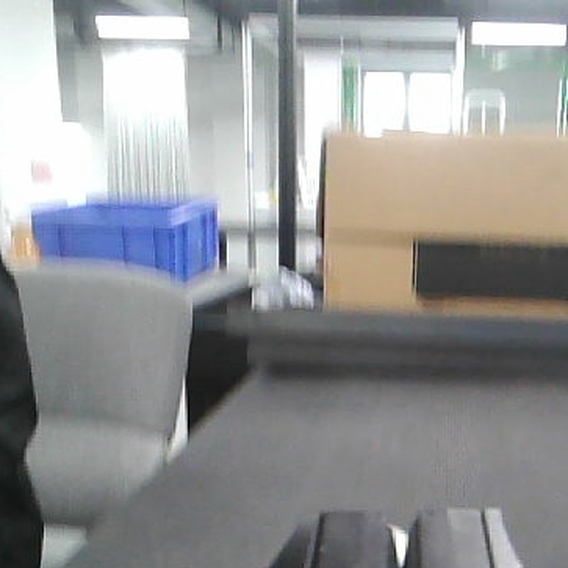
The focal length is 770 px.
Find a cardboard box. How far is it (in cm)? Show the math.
Location: (546, 226)
Endpoints: (518, 314), (519, 136)
Apparent span = √((519 − 518)² + (314 − 136)²) = 178 px
Real span ≈ 21.1 cm
Depth = focal length × real span / apparent span = 770 × 21.1 / 178 = 91.3 cm
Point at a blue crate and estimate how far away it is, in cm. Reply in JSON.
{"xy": [177, 249], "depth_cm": 159.3}
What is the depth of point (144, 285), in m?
1.19
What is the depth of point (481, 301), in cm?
93.9
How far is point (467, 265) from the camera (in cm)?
93.4
